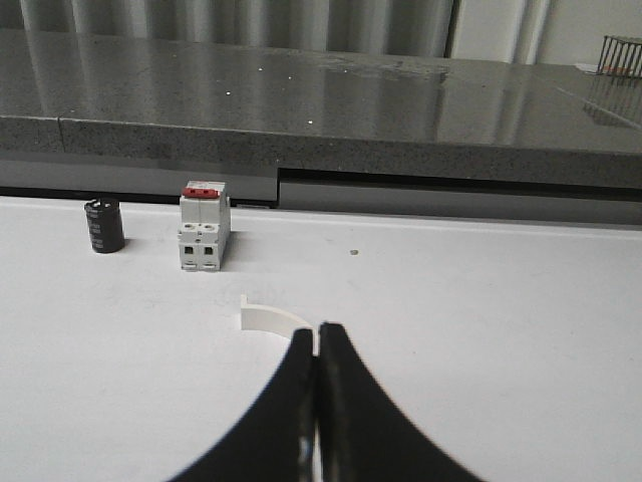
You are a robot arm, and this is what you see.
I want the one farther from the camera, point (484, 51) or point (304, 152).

point (484, 51)

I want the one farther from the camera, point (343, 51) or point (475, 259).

point (343, 51)

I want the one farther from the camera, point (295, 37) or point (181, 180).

point (295, 37)

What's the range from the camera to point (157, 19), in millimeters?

approximately 1087mm

